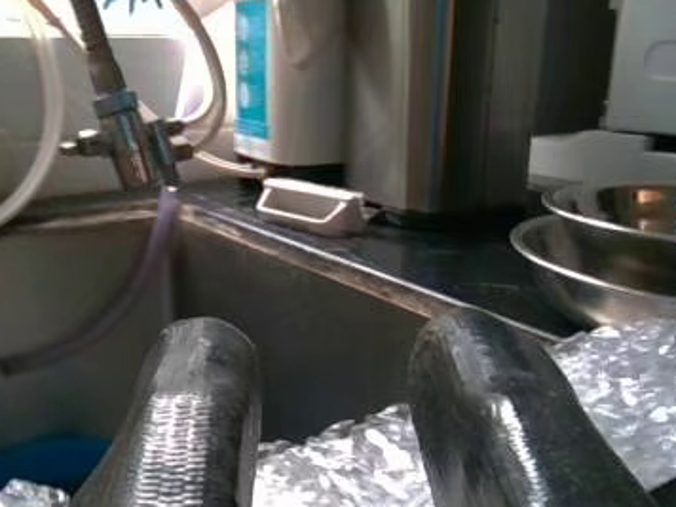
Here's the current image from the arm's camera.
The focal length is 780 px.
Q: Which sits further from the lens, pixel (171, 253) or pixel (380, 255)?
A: pixel (171, 253)
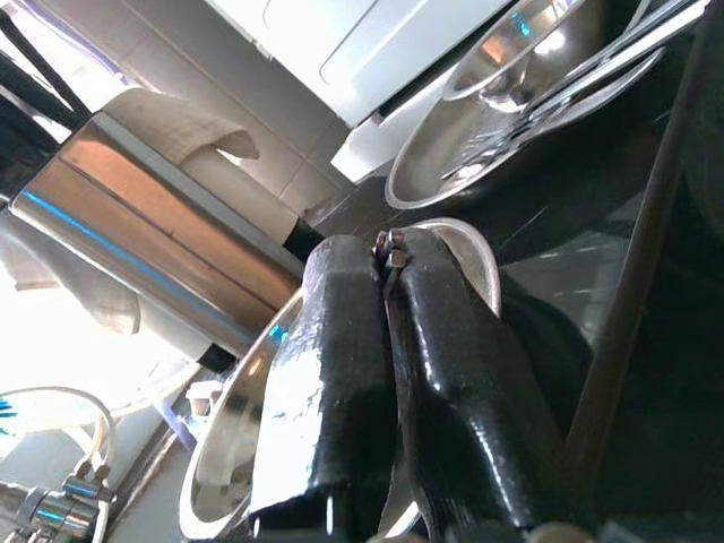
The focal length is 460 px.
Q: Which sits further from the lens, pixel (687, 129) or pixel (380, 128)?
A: pixel (380, 128)
